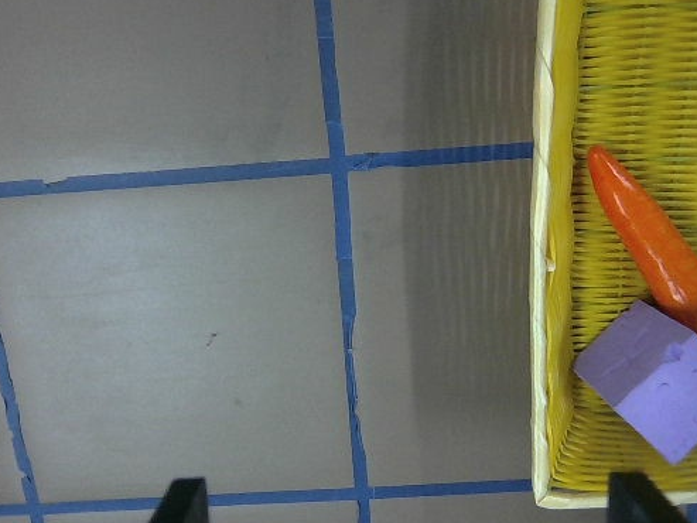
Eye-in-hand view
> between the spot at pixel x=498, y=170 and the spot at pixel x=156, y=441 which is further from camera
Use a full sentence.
Of the spot at pixel x=498, y=170 and the spot at pixel x=156, y=441, the more remote from the camera is the spot at pixel x=156, y=441.
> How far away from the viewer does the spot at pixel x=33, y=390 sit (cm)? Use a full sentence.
By my estimate, the spot at pixel x=33, y=390 is 46.5 cm from the camera.
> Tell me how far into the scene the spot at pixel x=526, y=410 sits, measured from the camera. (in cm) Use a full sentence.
The spot at pixel x=526, y=410 lies at roughly 45.4 cm from the camera.
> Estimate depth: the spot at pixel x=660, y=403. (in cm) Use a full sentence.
The spot at pixel x=660, y=403 lies at roughly 37.0 cm from the camera.
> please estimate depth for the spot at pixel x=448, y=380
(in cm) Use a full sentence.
The distance from the camera to the spot at pixel x=448, y=380 is 44.9 cm.
